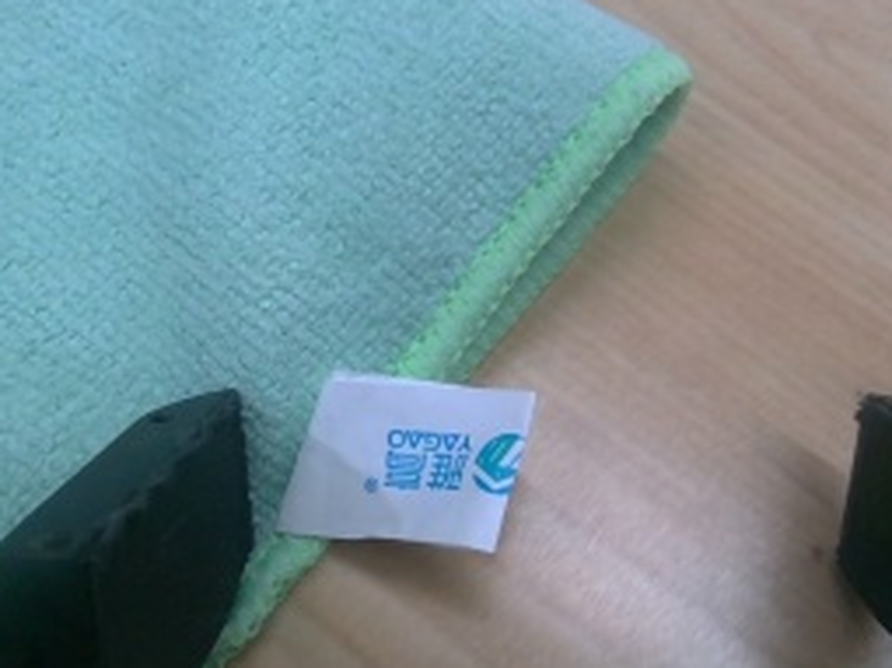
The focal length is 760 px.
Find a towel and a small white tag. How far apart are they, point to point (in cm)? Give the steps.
Towel: pixel (155, 190), depth ≈ 10.1 cm
Small white tag: pixel (414, 449), depth ≈ 8.9 cm
Gap across the image ≈ 4.9 cm
Depth gap = 10.1 - 8.9 = 1.2 cm
Straight-line distance = sqrt(gap across the image^2 + depth gap^2) = sqrt(4.9^2 + 1.2^2) = 5.0 cm
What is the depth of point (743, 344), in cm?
11.4
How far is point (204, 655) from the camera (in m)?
0.079
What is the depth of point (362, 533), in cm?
9.5
